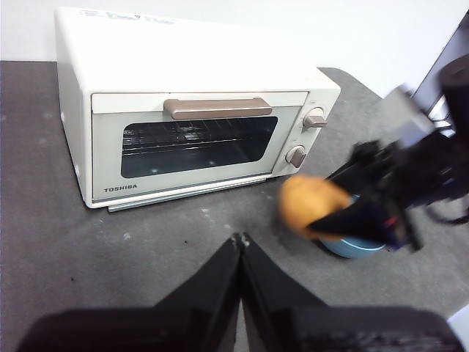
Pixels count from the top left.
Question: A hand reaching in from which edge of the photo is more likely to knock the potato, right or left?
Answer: Right.

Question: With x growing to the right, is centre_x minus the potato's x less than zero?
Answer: Yes.

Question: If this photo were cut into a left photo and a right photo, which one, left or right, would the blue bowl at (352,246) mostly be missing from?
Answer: Left.

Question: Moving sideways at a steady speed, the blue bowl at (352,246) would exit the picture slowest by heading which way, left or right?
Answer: Left.

